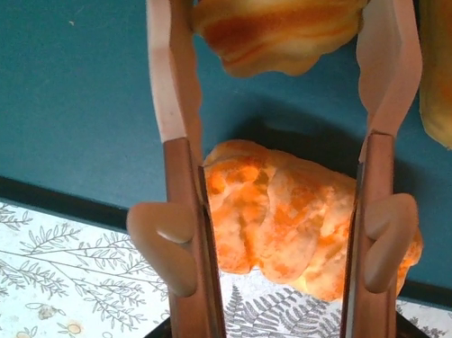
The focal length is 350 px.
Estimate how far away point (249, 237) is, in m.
0.152
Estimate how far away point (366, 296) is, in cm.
7.3
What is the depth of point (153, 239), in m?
0.069
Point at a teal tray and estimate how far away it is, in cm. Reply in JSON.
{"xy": [73, 147], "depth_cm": 18.3}
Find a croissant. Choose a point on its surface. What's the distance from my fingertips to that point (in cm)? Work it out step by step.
Where the fingertips would meet: pixel (283, 327), depth: about 9.6 cm
Croissant: pixel (281, 209), depth: about 14.4 cm
Forward = object depth - fingertip depth = 14.4 - 9.6 = 4.8 cm
Right of the fingertips: about 0.0 cm
Down from the fingertips: about -3.3 cm
Total distance = sqrt(forward^2 + right^2 + down^2) = sqrt(4.8^2 + 0.0^2 + (-3.3)^2) = 5.8 cm
